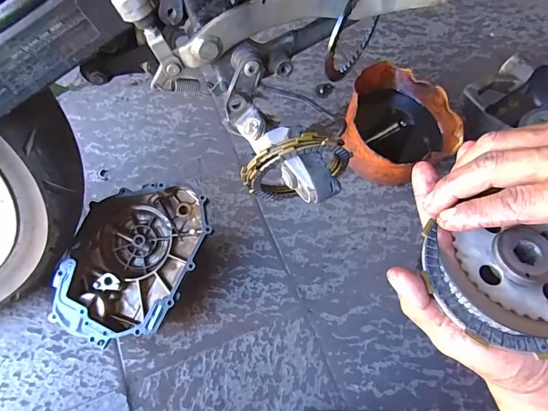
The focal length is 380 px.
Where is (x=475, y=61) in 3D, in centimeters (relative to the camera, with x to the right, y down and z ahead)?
(42.0, -30.0, 78.7)

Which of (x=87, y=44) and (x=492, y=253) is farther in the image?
(x=87, y=44)

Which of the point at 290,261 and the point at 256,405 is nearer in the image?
the point at 256,405

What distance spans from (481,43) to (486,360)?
0.784 m

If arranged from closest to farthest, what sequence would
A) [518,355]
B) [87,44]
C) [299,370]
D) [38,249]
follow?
[518,355]
[87,44]
[38,249]
[299,370]

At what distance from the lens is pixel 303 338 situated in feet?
1.973

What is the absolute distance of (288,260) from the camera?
0.652 metres

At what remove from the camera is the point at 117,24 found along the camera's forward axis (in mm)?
328

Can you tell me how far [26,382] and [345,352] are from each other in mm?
498

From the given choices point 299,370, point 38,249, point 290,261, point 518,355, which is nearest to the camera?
point 518,355

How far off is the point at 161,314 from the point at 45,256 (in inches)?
7.22

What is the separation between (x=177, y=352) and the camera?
60.2 centimetres

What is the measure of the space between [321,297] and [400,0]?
17.24 inches

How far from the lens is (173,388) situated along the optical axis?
58.3 centimetres

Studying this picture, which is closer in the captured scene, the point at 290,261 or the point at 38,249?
the point at 38,249

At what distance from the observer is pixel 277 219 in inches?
26.79

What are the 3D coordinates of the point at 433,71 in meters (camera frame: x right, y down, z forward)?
(0.331, -0.278, 0.787)

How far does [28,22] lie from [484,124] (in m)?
0.668

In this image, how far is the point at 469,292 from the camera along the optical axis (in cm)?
23.3

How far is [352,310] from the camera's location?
0.616m

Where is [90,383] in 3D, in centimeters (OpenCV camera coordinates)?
(-28.4, 27.6, 58.8)

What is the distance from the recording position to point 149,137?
29.67 inches
